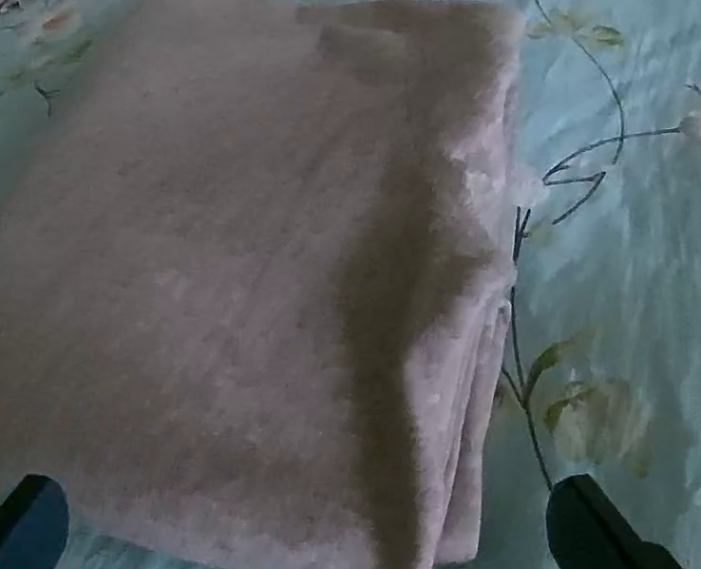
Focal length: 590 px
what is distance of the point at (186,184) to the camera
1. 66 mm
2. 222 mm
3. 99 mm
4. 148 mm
2
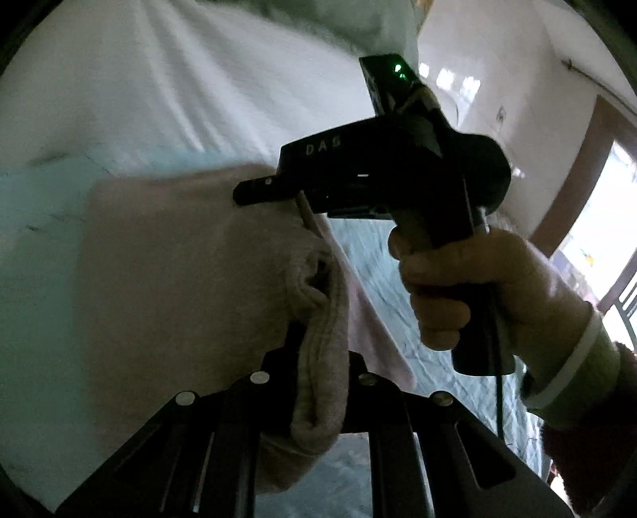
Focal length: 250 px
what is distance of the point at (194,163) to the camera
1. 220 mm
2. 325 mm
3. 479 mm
2
